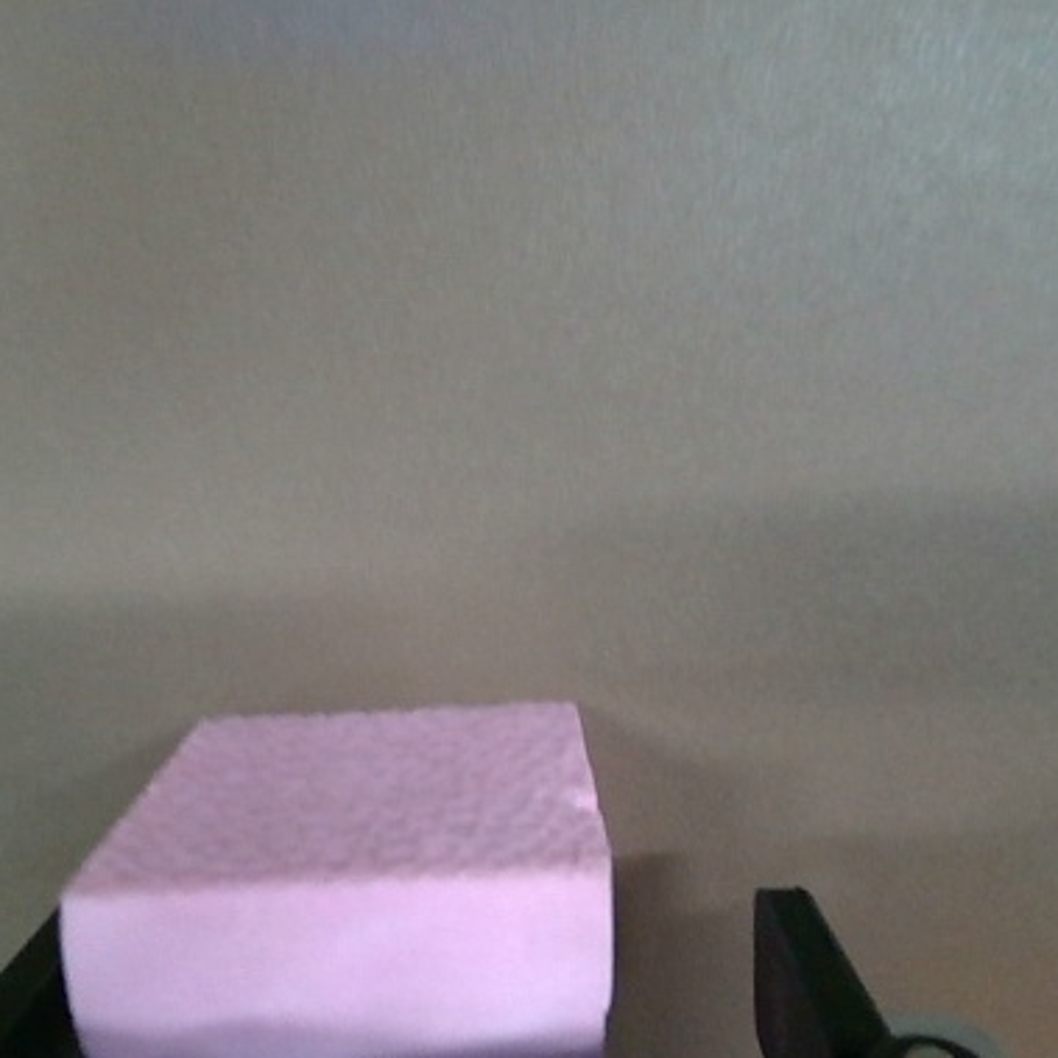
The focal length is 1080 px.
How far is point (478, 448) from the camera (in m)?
0.169
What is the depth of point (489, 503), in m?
0.170
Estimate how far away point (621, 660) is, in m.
0.173
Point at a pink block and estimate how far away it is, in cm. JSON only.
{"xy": [336, 939], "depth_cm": 11.1}
